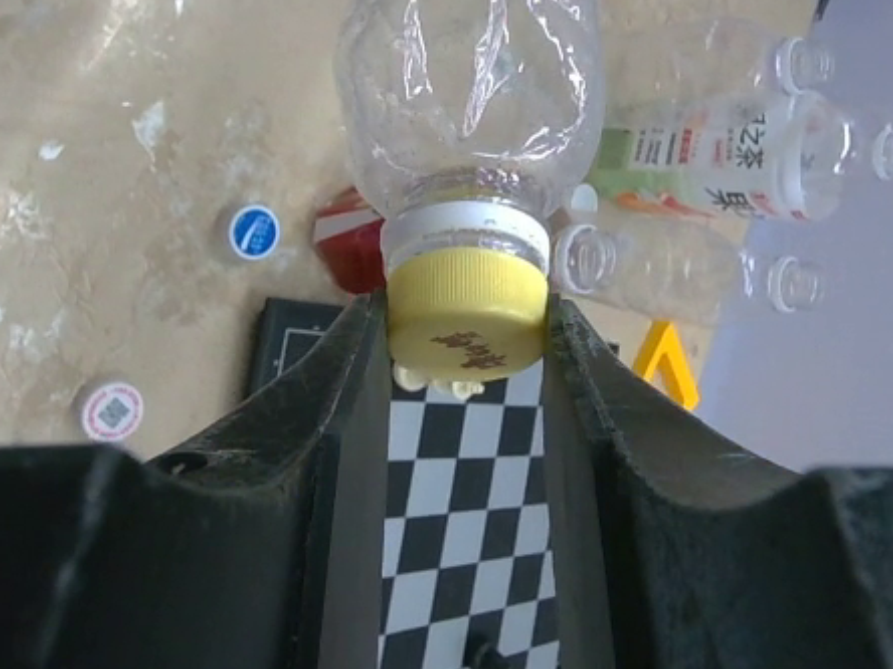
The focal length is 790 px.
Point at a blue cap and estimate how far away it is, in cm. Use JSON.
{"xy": [252, 232], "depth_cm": 41.4}
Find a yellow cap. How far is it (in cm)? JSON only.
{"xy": [465, 304], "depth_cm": 13.3}
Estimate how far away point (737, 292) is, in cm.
45.4
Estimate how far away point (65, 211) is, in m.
0.364
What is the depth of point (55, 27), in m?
0.356
